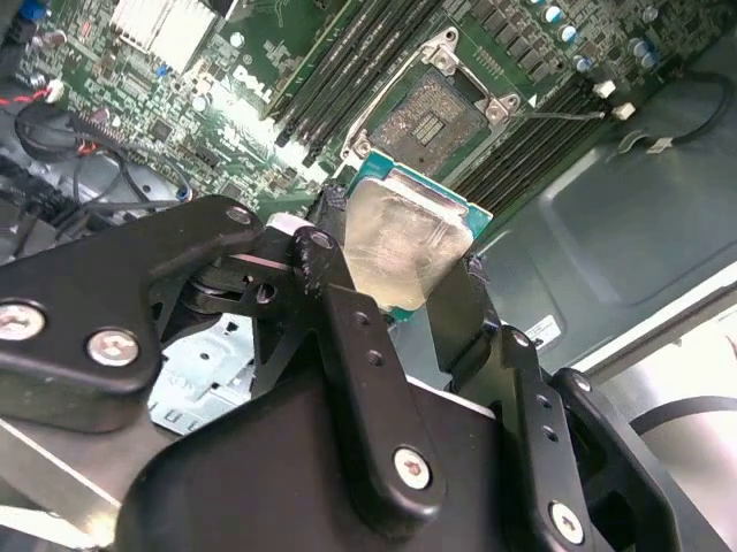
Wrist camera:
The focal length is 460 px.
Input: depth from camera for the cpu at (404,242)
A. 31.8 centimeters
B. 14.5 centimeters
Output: B
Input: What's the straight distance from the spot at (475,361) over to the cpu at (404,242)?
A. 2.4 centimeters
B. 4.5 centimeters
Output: B
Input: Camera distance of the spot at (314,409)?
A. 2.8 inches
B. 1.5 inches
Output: A
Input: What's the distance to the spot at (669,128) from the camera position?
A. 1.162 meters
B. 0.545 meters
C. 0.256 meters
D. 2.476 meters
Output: C
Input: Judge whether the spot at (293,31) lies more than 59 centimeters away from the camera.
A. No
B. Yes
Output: A
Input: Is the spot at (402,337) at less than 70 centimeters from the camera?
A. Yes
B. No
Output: A
